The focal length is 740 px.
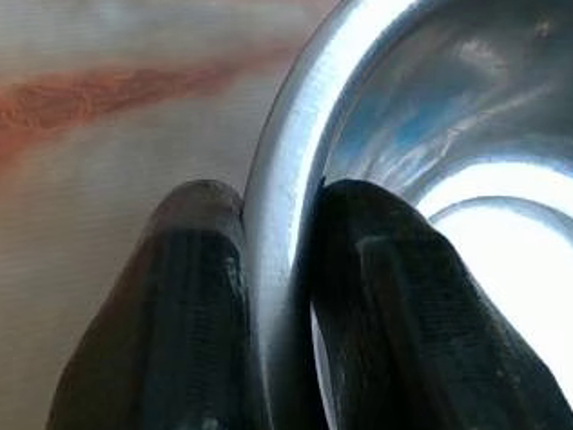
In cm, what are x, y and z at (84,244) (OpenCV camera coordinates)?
(-3.7, 0.5, 13.4)

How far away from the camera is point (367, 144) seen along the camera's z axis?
136mm

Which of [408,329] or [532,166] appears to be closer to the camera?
[408,329]

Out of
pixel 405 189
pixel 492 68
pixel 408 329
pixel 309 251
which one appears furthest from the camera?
pixel 405 189

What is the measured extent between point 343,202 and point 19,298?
0.069 meters

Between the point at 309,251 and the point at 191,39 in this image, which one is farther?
the point at 191,39

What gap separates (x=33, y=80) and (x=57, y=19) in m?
0.016

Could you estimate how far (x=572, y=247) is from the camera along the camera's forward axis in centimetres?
15.0

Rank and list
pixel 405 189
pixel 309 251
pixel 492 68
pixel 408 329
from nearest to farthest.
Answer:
pixel 408 329 → pixel 309 251 → pixel 492 68 → pixel 405 189

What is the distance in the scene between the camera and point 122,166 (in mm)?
142

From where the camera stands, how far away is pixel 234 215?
83 millimetres

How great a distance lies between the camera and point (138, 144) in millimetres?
145

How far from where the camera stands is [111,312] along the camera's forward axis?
6.9cm

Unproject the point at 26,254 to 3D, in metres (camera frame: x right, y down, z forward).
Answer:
(-0.047, 0.007, 0.130)

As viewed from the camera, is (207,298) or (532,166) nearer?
(207,298)

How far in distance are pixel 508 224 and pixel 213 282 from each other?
0.094m

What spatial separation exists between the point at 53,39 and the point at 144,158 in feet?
0.109

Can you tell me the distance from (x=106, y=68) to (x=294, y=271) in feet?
0.280

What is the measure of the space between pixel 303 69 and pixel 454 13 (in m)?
0.029

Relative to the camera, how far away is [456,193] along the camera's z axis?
149 millimetres

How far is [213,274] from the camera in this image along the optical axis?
7.1 centimetres

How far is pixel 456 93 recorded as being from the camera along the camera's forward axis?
0.441 feet

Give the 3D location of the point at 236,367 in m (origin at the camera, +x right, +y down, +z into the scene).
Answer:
(-0.004, 0.013, 0.064)
